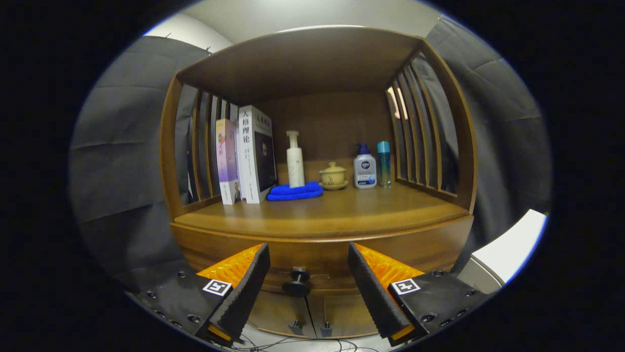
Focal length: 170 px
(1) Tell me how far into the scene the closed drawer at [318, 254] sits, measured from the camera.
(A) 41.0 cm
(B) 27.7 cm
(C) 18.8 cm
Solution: C
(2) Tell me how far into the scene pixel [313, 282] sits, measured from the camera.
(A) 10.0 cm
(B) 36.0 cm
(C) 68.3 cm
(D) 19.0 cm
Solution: D
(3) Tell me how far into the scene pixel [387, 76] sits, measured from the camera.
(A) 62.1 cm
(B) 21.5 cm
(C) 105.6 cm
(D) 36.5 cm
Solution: D
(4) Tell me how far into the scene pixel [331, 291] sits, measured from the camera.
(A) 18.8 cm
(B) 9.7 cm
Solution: A
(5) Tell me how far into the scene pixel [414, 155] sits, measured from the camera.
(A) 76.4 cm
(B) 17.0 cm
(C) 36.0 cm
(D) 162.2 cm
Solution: C
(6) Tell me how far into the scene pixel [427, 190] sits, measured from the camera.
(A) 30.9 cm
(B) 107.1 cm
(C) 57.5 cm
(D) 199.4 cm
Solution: A
